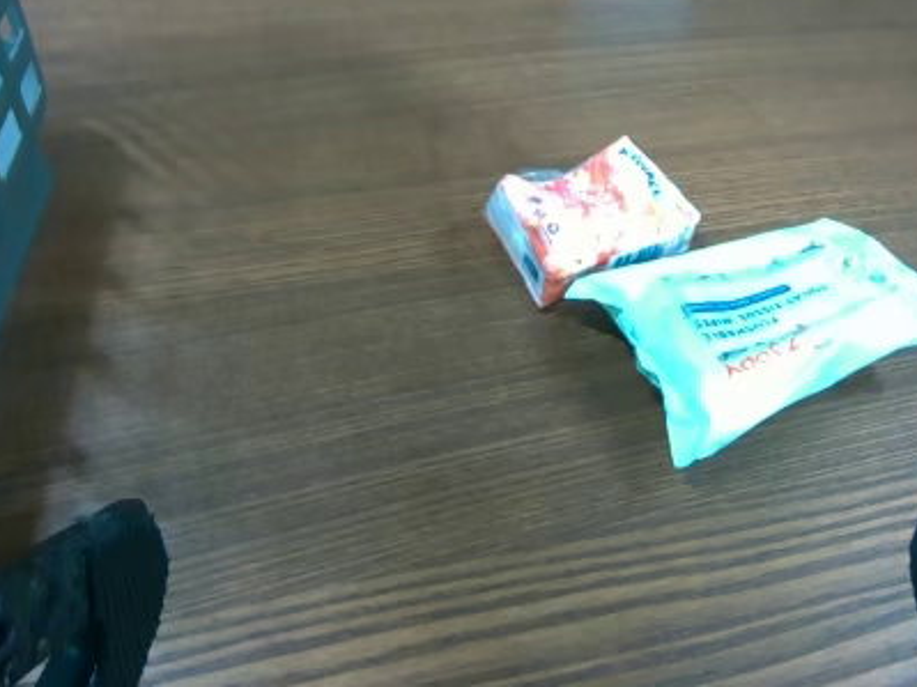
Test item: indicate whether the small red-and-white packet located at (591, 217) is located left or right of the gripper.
Aligning the TCP with the small red-and-white packet located at (591, 217) requires a shift to the right.
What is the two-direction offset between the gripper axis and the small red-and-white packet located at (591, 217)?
To line the gripper up with the small red-and-white packet located at (591, 217) in its own frame, it should move 1.8 cm right and 3.4 cm down.
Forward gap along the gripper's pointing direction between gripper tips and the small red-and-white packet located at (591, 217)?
The along-axis distance from the fingertips to the small red-and-white packet located at (591, 217) works out to 19.7 cm.
